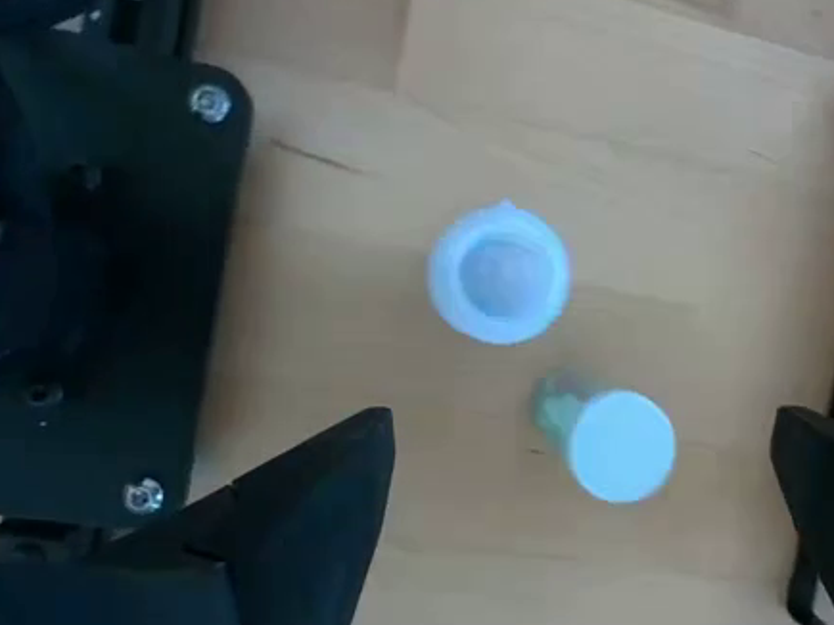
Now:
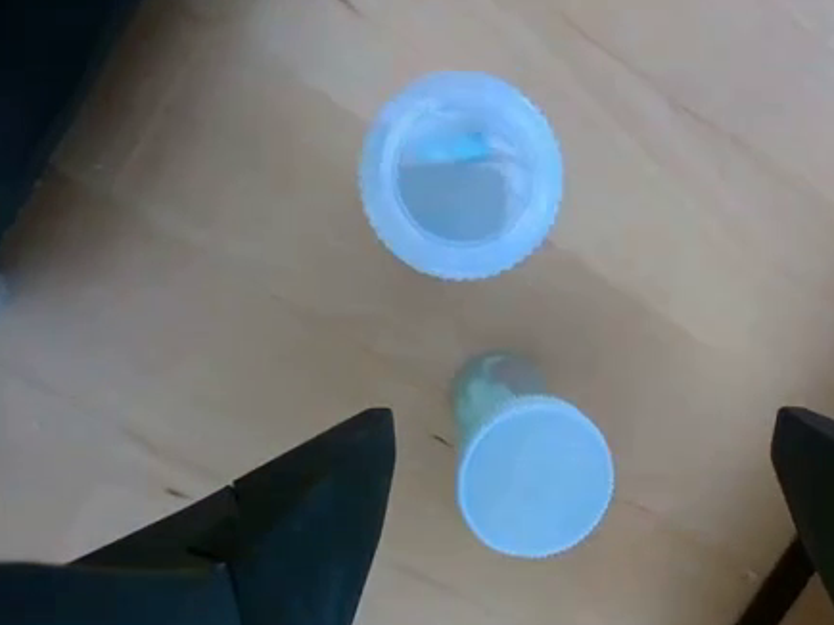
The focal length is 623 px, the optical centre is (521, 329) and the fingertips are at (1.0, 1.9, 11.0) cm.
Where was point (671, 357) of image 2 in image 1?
[681, 328]
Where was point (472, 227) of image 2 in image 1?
[522, 302]
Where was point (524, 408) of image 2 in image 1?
[599, 405]
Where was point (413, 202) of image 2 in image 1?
[478, 301]
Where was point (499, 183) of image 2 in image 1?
[531, 269]
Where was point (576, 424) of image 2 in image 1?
[635, 403]
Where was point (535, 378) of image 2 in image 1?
[592, 379]
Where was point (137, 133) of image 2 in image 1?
[240, 318]
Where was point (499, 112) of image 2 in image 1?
[515, 229]
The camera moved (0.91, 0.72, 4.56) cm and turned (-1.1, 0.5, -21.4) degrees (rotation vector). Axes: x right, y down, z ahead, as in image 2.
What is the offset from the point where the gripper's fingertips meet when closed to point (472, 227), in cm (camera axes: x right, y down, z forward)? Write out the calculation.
In image 1: (522, 302)
Lens distortion: small
Corrected for the turn = (522, 302) rotated by (1.1, -0.5, 21.4) degrees = (529, 292)
Disparity in y = 292 - 227 = 65 px
Pixels from centre = 292 - 329 = -37 px
Depth = (focal length · move down - pixels from centre · move ahead) / disparity = (623 · 0.72 - (-37) · 4.56) / 65 = (448.56 - (-168.72)) / 65 = 617.28 / 65 = 9.5 cm
Right of the camera = (x - centre x) · depth / focal length = (472 - 521) · 9.5 / 623 = -0.7 cm
Down from the camera = (y - centre y) · depth / focal length = (227 - 329) · 9.5 / 623 = -1.6 cm
From the fingertips = (right, down, depth) - fingertips = (-0.7, -1.6, 9.5) - (1.0, 1.9, 11.0) = (-1.7, -3.5, -1.5) cm
Would the fingertips close on that exact spot? no
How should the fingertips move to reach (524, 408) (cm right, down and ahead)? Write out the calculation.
In image 1: (599, 405)
Lens distortion: small
Corrected for the turn = (599, 405) rotated by (1.1, -0.5, 21.4) degrees = (563, 415)
Disparity in x = 563 - 524 = 39 px
Pixels from centre = 563 - 521 = 42 px
Depth = (focal length · move right - pixels from centre · move ahead) / disparity = (623 · 0.91 - 42 · 4.56) / 39 = (566.93 - 191.52) / 39 = 375.41 / 39 = 9.6 cm
Right of the camera = (x - centre x) · depth / focal length = (524 - 521) · 9.6 / 623 = 0.0 cm
Down from the camera = (y - centre y) · depth / focal length = (408 - 329) · 9.6 / 623 = 1.2 cm
From the fingertips = (right, down, depth) - fingertips = (0.0, 1.2, 9.6) - (1.0, 1.9, 11.0) = (-1.0, -0.7, -1.4) cm
Would the fingertips close on that exact spot? maybe
